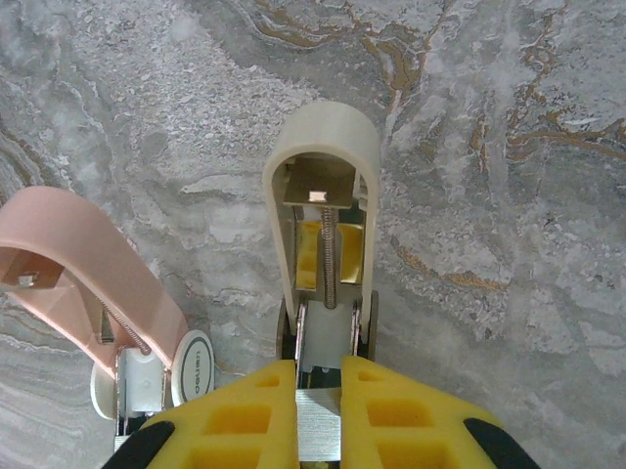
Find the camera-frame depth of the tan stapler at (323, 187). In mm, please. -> 78 mm
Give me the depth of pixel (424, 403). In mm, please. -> 70 mm
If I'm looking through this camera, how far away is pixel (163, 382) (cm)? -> 10.9 cm
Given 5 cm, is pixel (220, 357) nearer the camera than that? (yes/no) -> no
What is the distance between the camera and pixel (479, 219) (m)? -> 0.128 m
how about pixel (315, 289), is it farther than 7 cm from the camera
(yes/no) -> yes
